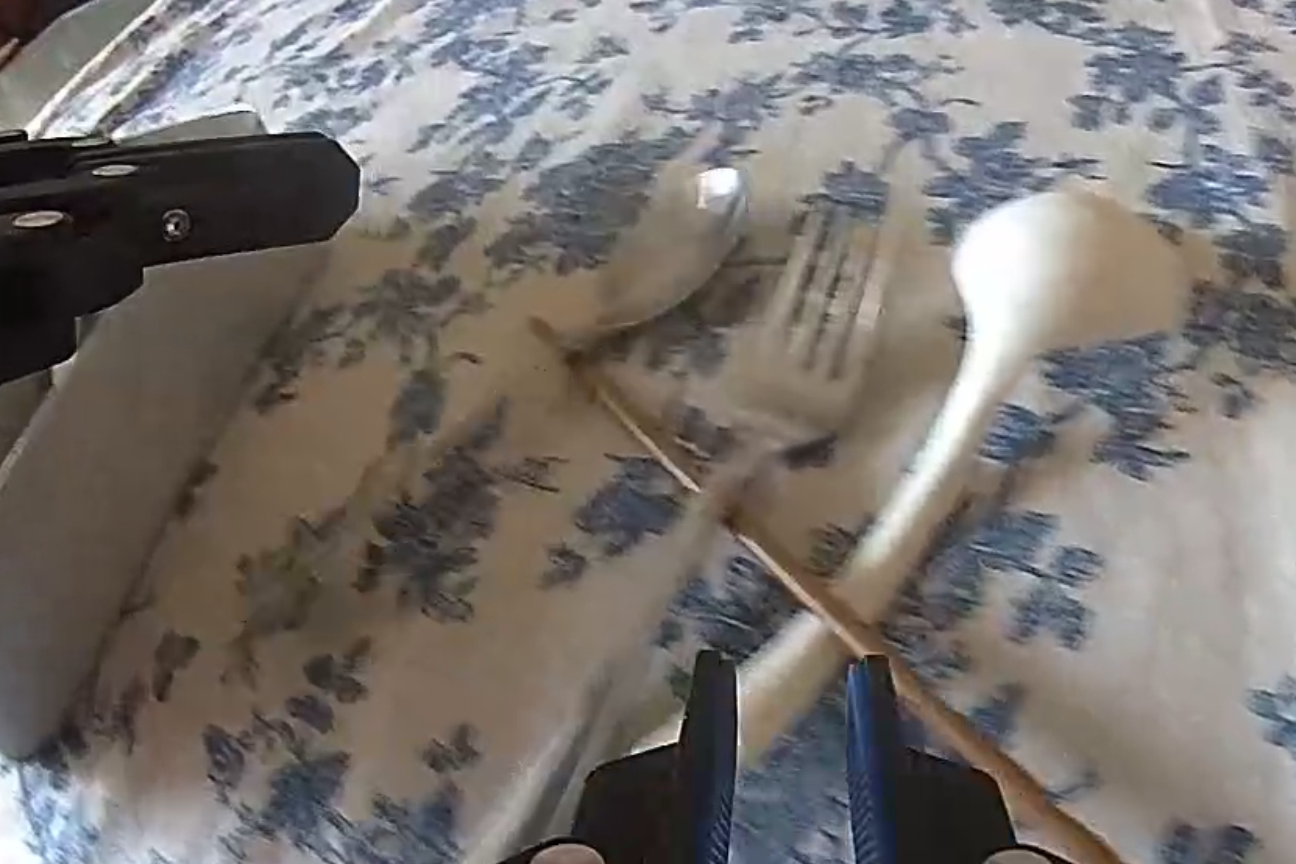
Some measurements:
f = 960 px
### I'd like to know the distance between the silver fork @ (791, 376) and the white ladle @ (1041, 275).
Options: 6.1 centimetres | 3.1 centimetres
6.1 centimetres

